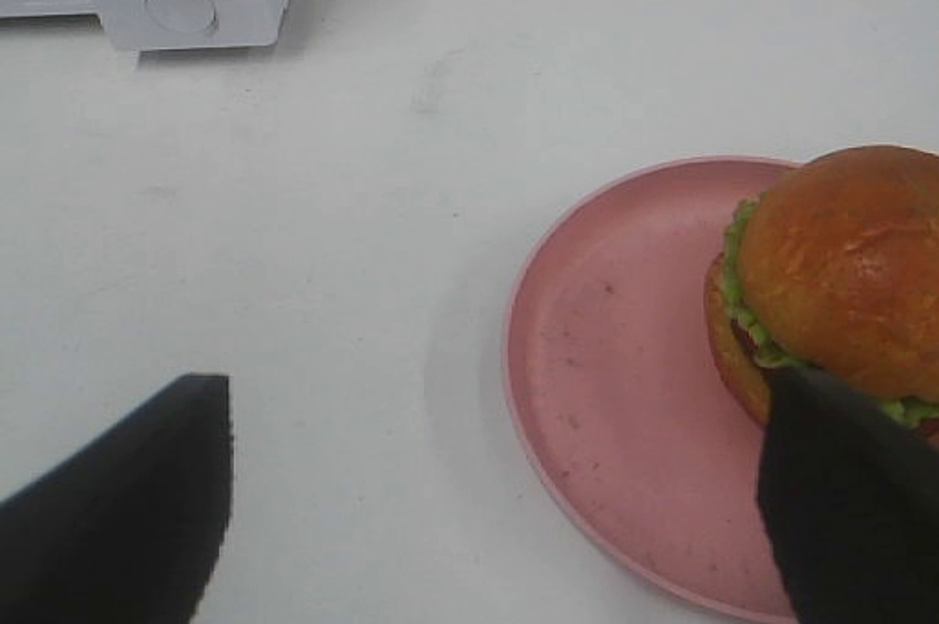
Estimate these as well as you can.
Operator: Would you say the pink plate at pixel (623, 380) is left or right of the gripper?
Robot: right
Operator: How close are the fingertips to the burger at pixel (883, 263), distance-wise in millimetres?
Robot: 213
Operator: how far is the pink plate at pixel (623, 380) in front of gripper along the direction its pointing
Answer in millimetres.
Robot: 225
